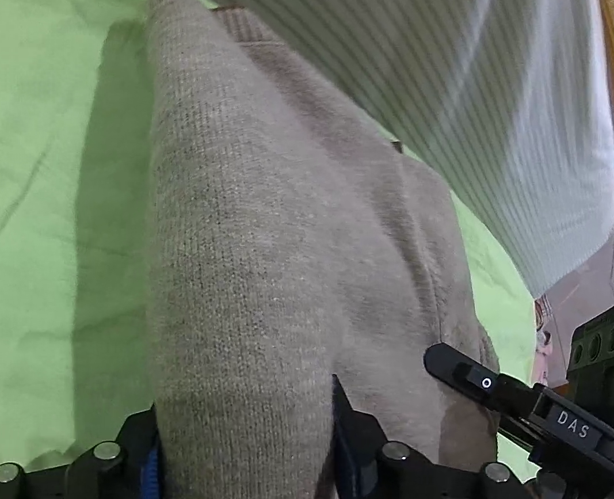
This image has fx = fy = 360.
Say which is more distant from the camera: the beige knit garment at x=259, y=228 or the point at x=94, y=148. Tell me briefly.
It's the point at x=94, y=148.
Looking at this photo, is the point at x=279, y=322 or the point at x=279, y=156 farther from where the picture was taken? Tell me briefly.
the point at x=279, y=156
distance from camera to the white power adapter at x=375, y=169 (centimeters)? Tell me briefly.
The camera can't see the white power adapter from here.
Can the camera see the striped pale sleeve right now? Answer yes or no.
Yes.
